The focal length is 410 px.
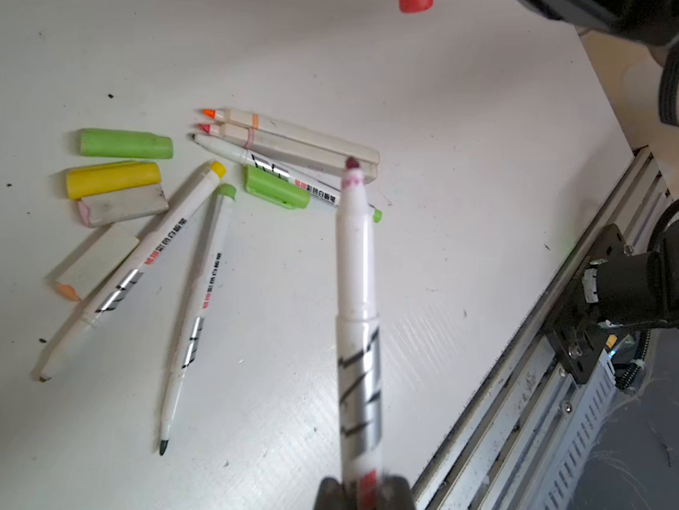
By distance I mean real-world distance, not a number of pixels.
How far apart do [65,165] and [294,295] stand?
133 millimetres

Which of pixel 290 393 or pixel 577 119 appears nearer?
pixel 290 393

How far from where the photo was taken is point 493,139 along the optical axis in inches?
15.33

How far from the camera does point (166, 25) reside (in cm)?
25.1

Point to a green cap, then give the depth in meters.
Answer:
(124, 142), 0.216 meters

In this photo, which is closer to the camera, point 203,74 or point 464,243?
point 203,74

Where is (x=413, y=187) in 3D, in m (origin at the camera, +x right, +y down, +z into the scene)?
(0.061, -0.050, 0.323)

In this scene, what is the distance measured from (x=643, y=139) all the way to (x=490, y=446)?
1.763 feet

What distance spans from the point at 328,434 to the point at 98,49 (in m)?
0.239

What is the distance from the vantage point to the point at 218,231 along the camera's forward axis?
237 mm

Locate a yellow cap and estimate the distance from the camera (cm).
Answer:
[112, 180], 20.9 cm

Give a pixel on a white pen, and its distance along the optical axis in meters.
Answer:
(355,284), 0.084 meters

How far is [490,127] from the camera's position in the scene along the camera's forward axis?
1.287 feet

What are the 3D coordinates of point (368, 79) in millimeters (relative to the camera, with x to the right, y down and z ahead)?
(24, -129, 324)

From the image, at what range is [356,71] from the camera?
319 millimetres

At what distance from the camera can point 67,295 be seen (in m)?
0.196

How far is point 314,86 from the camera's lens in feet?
0.971

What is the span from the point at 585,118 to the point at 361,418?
549mm

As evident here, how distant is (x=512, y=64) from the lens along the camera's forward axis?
17.09 inches

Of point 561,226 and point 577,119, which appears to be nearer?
point 561,226
